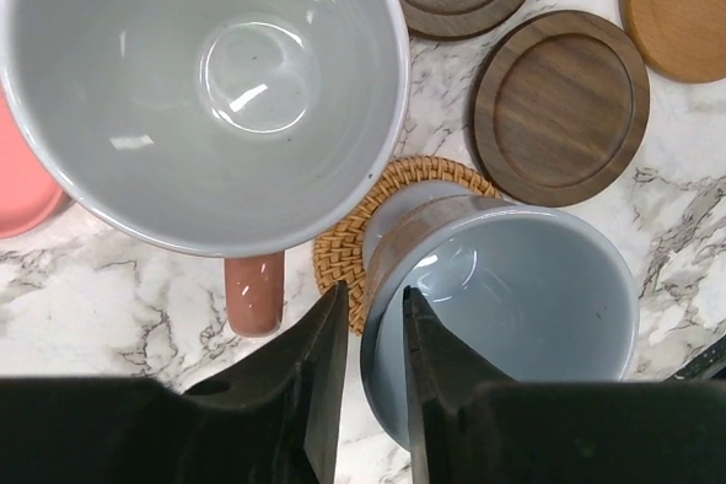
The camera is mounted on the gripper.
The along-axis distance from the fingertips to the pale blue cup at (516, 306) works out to 1.7 cm.
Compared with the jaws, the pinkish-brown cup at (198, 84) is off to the left.
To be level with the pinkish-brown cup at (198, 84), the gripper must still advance 7.9 cm.
